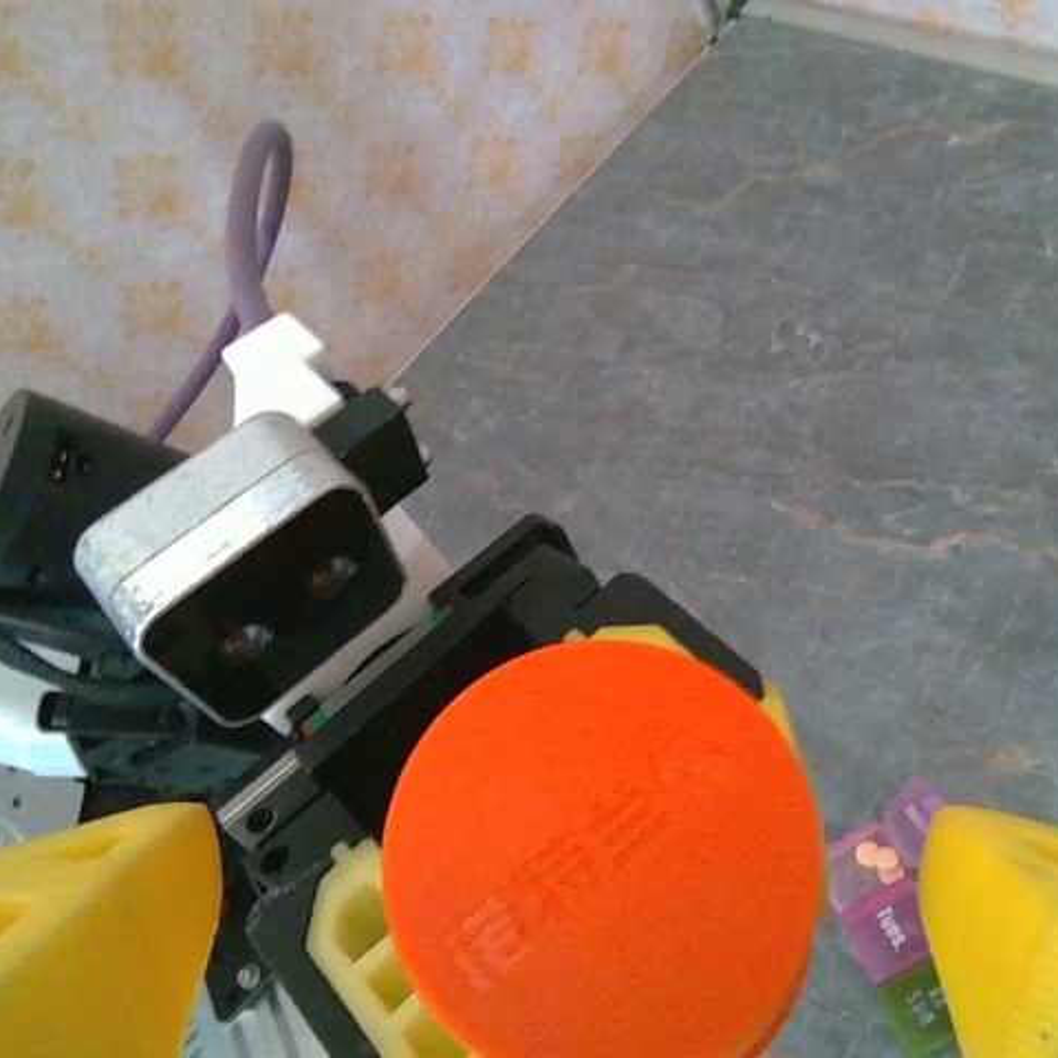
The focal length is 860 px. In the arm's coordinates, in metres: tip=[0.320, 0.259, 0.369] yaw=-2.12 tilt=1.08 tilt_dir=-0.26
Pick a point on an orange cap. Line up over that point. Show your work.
Orange cap: pixel (607, 847)
Going straight down, the gripper lands at: (572, 845)
Gap right in the picture ≈ 0.003 m
Gap up in the picture ≈ 0.001 m
Picture right, in the arm's axes = (cos(yaw), sin(yaw)) = (cos(-2.12), sin(-2.12)) = (-0.522, -0.853)
Picture up, in the arm's axes = (-sin(yaw), cos(yaw)) = (0.853, -0.522)
Move = gap right · picture right + gap up · picture up = 0.003 · (-0.522, -0.853) + 0.001 · (0.853, -0.522) = (-0.001, -0.003) m
Goal = tip + move = (0.320, 0.259) + (-0.001, -0.003) = (0.319, 0.256) m
Length of the move = √((-0.001)² + (-0.003)²) = 0.003 m
Lined up before the move (within 0.02 m)? 0.003 < 0.02, so yes
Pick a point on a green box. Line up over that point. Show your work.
Green box: pixel (915, 1001)
Going straight down, the gripper lands at: (572, 845)
Gap right in the picture ≈ -0.020 m, ignoring height (the point only appears right of the landing spot because of the viewpoint)
Gap up in the picture ≈ -0.003 m
Picture right, in the arm's axes = (cos(yaw), sin(yaw)) = (cos(-2.12), sin(-2.12)) = (-0.522, -0.853)
Picture up, in the arm's axes = (-sin(yaw), cos(yaw)) = (0.853, -0.522)
Move = gap right · picture right + gap up · picture up = -0.020 · (-0.522, -0.853) + (-0.003) · (0.853, -0.522) = (0.008, 0.019) m
Goal = tip + move = (0.320, 0.259) + (0.008, 0.019) = (0.328, 0.278) m
Length of the move = √(0.008² + 0.019²) = 0.021 m
Lined up before the move (within 0.02 m)? 0.021 ≥ 0.02, so no
